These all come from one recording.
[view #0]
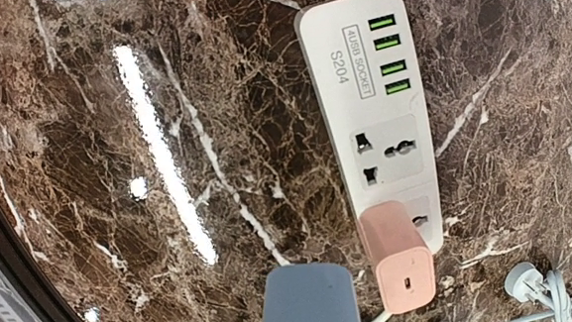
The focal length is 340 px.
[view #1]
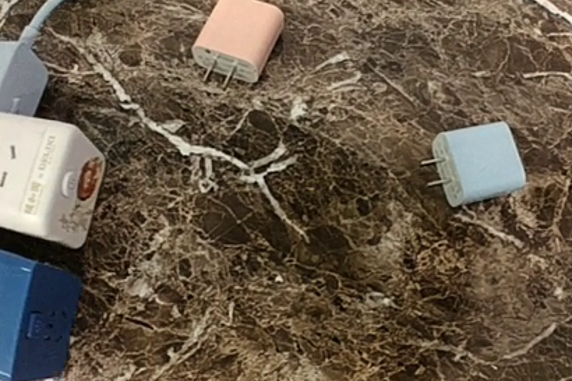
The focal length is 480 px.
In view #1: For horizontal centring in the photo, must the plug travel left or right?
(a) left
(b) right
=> (a)
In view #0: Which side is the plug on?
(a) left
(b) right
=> (b)
